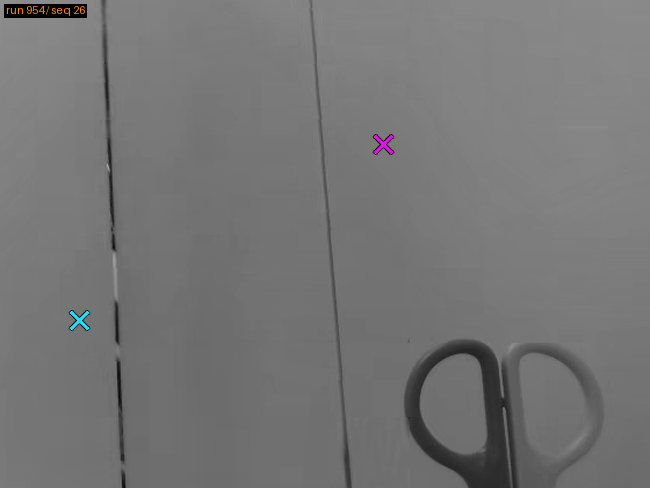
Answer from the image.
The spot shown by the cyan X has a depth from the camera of 82 cm.
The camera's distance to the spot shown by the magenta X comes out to 50 cm.
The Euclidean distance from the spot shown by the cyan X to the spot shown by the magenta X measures 48 cm.
